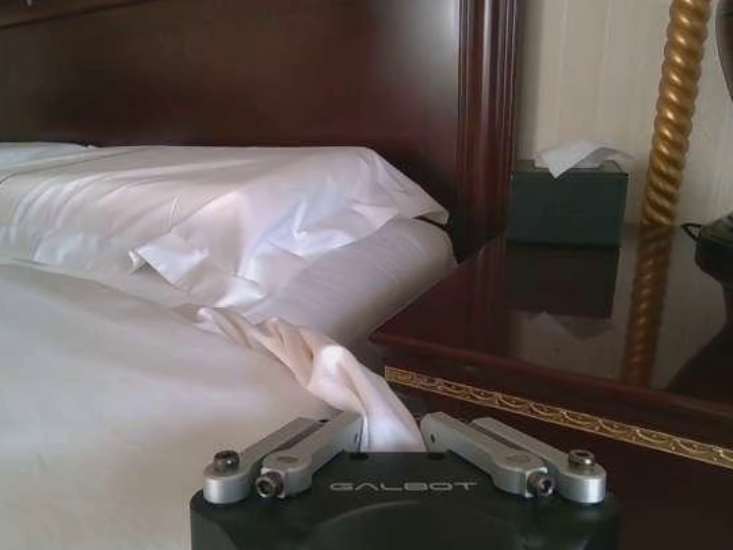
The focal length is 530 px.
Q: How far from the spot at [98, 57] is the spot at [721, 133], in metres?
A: approx. 1.242 metres
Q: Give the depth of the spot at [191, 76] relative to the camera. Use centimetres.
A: approx. 109.3 centimetres
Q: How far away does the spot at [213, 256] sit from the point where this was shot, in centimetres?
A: approx. 55.8 centimetres
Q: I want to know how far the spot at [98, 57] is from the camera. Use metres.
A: approx. 1.213 metres
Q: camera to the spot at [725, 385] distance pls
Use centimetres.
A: approx. 32.8 centimetres
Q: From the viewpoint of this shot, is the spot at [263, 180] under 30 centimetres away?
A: no
